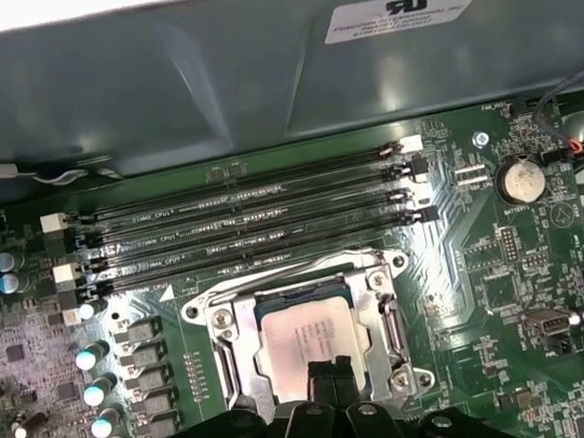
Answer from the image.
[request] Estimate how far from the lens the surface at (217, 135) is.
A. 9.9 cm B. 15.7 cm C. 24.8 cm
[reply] B
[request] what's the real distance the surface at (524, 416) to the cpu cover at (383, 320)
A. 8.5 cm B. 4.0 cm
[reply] A
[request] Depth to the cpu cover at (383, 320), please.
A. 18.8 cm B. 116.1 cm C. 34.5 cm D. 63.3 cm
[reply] A
